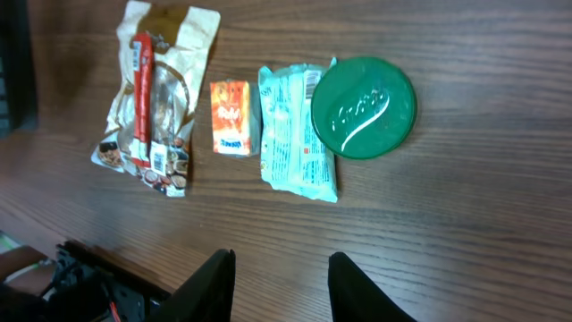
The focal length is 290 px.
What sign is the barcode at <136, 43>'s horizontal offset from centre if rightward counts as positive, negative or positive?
negative

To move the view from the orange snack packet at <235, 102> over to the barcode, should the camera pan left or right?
left

